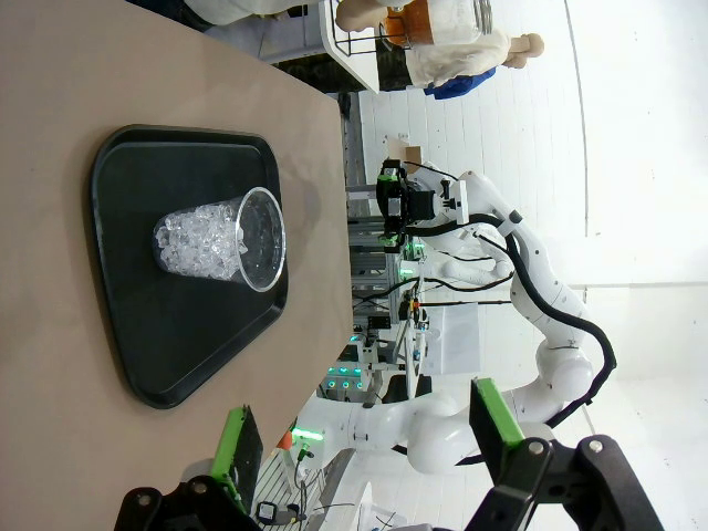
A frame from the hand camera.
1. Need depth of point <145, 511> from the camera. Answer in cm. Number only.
8.0
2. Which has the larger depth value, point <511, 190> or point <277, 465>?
point <511, 190>
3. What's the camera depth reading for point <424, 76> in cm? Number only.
201.1
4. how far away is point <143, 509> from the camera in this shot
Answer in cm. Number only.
8.0
